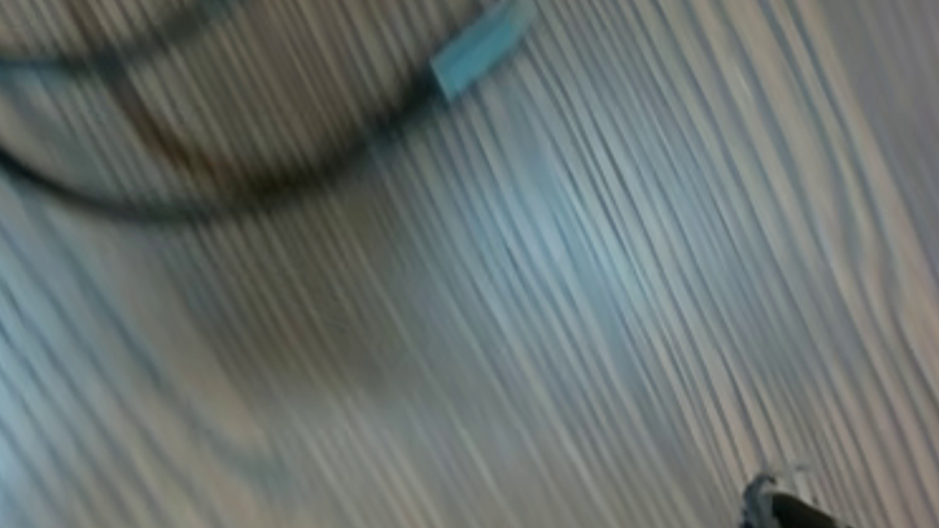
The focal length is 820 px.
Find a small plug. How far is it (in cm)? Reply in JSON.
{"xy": [485, 44], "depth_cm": 18.4}
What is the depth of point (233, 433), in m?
0.20
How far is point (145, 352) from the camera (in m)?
0.19
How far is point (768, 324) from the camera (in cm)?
20.2
